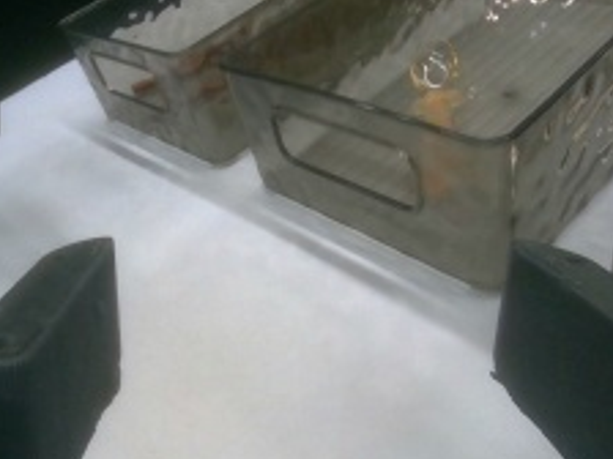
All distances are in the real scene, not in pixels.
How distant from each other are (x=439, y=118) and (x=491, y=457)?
19.0cm

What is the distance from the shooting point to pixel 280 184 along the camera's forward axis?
31.7 centimetres

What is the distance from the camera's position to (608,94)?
0.775 ft

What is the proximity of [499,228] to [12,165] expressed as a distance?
354 millimetres

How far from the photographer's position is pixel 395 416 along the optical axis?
0.22 meters

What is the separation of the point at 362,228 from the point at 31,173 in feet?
0.84

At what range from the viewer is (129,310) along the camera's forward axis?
0.933 feet

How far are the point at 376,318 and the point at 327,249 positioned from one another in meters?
0.05

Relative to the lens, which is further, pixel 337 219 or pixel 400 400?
pixel 337 219

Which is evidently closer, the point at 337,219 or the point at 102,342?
the point at 102,342

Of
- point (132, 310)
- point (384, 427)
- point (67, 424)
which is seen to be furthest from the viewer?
point (132, 310)

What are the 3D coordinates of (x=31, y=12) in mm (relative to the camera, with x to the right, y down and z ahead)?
(-294, -233, 613)

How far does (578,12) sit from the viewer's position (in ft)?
1.30

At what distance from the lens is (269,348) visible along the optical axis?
0.821ft

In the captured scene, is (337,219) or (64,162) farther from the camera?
(64,162)

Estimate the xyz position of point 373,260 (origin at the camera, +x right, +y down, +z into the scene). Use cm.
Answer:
(3.0, 1.4, 27.6)

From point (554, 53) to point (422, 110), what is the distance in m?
0.09

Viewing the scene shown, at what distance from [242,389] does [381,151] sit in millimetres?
160

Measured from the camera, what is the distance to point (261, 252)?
0.30 m

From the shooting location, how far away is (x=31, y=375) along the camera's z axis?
0.06 meters

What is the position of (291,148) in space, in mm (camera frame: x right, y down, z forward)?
(-8, -39, 288)

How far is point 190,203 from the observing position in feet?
1.12

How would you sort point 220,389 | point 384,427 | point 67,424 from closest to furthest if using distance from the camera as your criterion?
point 67,424 < point 384,427 < point 220,389
